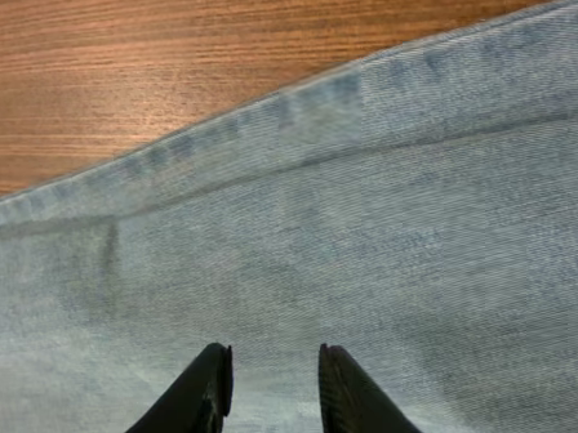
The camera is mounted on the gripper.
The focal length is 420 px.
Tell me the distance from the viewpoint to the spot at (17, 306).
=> Its depth is about 222 millimetres.
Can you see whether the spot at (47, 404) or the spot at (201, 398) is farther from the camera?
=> The spot at (47, 404) is farther.
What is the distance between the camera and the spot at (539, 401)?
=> The spot at (539, 401) sits about 142 millimetres away.
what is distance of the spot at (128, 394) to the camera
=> 201 millimetres or so.
